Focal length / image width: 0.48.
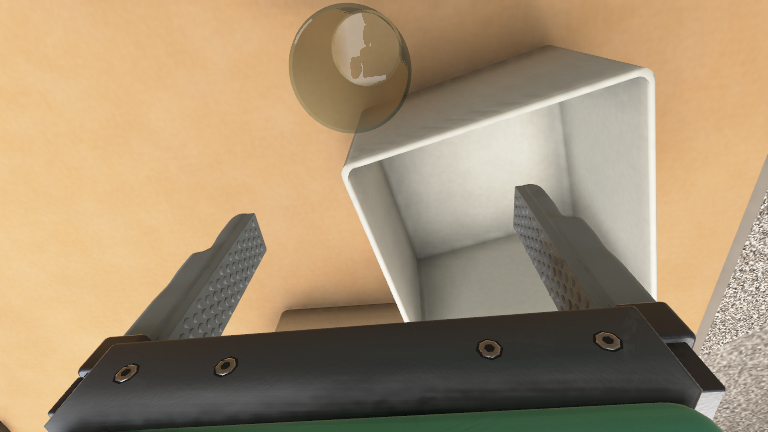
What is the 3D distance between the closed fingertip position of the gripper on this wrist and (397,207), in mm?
272

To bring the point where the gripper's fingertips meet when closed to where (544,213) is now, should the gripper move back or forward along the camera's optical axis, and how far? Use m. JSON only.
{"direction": "back", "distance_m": 0.032}

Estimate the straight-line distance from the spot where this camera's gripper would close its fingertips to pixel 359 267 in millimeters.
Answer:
334

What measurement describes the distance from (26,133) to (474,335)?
54.7cm

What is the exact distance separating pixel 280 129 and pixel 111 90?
0.575 feet

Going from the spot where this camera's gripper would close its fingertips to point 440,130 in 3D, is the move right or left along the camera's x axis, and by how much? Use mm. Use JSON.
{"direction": "right", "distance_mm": 37}

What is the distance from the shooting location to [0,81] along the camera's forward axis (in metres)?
0.388

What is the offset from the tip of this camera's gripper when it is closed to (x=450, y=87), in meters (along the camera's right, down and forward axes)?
(0.060, -0.117, 0.174)

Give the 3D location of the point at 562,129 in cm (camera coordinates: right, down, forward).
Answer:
(18.4, -8.9, 38.8)

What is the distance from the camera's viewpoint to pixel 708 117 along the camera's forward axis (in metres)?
0.387

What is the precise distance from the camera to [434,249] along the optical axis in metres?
0.468

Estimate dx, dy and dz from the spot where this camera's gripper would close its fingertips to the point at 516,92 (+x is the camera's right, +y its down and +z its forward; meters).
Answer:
(0.091, -0.086, 0.094)

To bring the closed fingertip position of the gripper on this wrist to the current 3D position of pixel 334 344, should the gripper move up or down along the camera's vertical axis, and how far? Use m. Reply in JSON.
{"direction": "down", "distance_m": 0.024}

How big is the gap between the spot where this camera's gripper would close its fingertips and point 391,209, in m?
0.227

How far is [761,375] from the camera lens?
1.600 metres

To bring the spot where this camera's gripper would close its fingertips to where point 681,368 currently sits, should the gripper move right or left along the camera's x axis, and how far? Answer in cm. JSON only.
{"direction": "right", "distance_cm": 4.8}

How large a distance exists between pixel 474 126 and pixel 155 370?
0.211 metres

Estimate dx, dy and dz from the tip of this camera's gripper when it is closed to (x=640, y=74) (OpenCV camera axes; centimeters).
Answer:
(15.0, -8.4, 5.5)

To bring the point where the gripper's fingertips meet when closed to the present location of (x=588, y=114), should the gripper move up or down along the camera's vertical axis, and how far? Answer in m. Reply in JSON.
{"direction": "up", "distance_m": 0.087}

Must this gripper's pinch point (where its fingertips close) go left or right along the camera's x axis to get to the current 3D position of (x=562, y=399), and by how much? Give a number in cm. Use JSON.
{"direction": "right", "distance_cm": 2.8}
